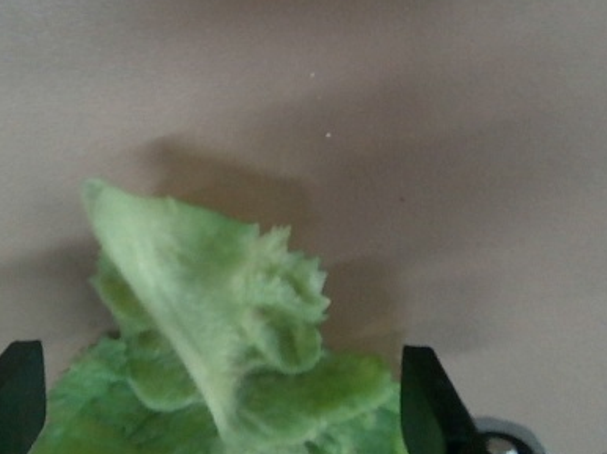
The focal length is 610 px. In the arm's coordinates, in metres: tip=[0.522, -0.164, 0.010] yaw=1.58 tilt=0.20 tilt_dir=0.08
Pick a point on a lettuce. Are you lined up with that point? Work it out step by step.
Lettuce: at (217, 388)
Where the gripper would land: (227, 360)
Error right in the image ≈ -0.003 m
Error up in the image ≈ -0.005 m
Image right, in the arm's axes = (cos(yaw), sin(yaw)) = (cos(1.58), sin(1.58)) = (-0.009, 1.000)
Image up, in the arm's axes = (-sin(yaw), cos(yaw)) = (-1.000, -0.009)
Move = error right * image right + error up * image up = -0.003 * (-0.009, 1.000) + (-0.005) * (-1.000, -0.009) = (0.005, -0.003) m
New position = tip + move = (0.522, -0.164) + (0.005, -0.003) = (0.527, -0.167) m
Distance to move = sqrt(0.005^2 + (-0.003)^2) = 0.006 m
Lined up (within 0.02 m)? 0.006 < 0.02, so yes
